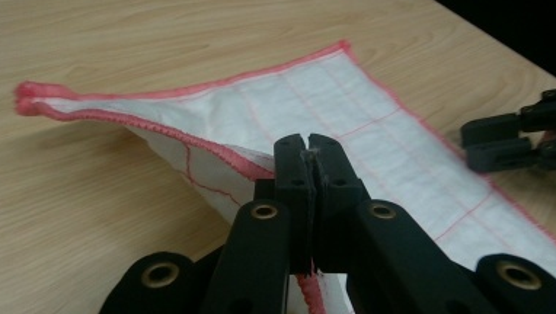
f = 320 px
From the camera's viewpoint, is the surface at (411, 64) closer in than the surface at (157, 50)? No
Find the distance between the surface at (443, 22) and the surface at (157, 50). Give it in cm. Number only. 38.1
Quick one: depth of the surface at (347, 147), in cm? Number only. 23.3
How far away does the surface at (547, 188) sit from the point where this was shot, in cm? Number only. 25.8
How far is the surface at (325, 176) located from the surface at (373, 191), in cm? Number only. 14.0
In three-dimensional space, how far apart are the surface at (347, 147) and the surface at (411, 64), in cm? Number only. 16.5
